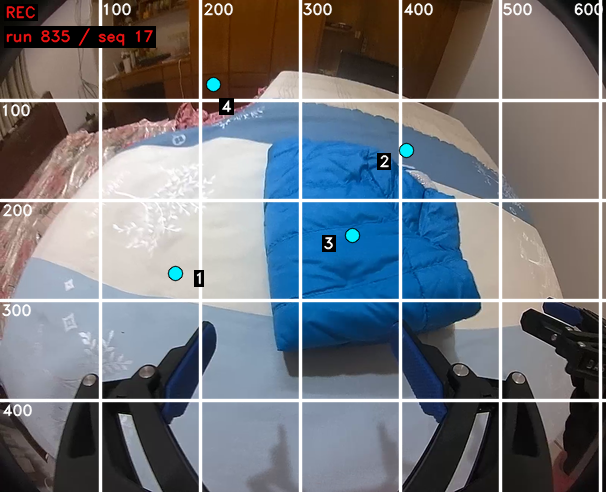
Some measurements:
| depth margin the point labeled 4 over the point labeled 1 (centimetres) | 132 |
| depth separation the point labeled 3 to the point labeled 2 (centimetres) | 27 |
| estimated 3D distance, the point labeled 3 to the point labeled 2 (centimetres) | 42 |
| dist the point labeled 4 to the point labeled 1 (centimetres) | 215 |
